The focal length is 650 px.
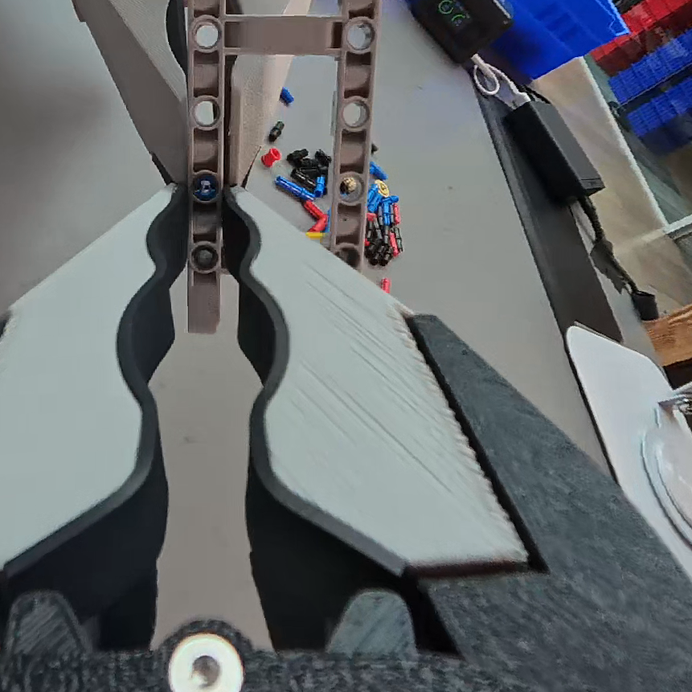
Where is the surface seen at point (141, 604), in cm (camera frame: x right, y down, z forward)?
(-6.4, 7.7, 20.0)

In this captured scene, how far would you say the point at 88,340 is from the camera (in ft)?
0.283

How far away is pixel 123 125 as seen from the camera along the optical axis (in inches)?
10.50

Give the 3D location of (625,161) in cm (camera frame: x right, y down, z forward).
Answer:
(165.9, -119.0, 432.9)

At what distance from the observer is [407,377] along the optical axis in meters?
0.091

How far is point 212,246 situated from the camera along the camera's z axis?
0.141 m

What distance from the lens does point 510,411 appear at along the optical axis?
0.088 metres

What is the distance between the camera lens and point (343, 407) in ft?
0.277

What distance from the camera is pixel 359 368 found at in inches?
3.55

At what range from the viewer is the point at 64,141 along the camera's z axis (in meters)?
0.239

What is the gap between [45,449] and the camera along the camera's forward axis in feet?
0.236
